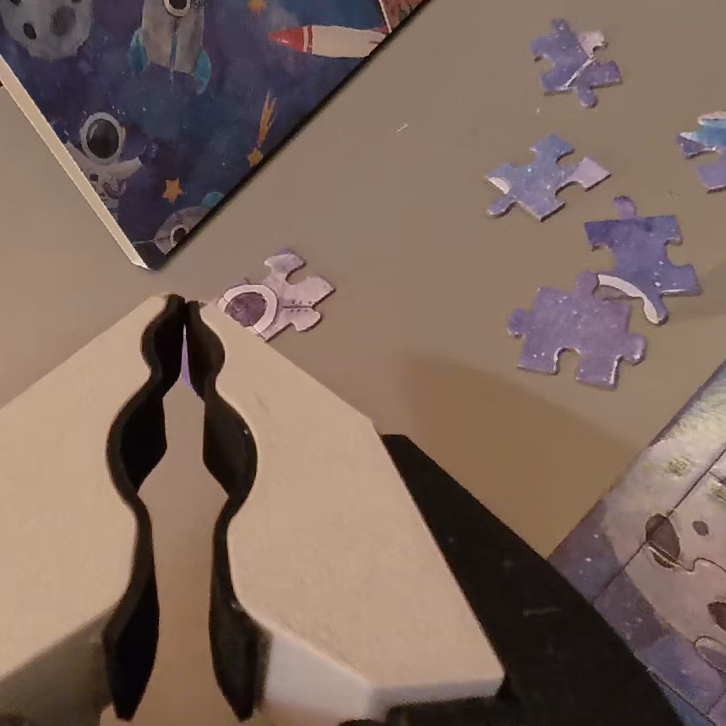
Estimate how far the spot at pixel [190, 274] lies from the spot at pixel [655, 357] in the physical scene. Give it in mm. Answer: 153
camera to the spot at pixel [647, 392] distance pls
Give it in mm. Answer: 228
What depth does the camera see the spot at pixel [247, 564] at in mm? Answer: 75
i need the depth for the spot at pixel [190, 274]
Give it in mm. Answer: 249
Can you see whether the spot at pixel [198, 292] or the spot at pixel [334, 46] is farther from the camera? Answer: spot at pixel [334, 46]
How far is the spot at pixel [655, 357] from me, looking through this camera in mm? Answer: 234
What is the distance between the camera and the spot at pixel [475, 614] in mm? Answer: 76
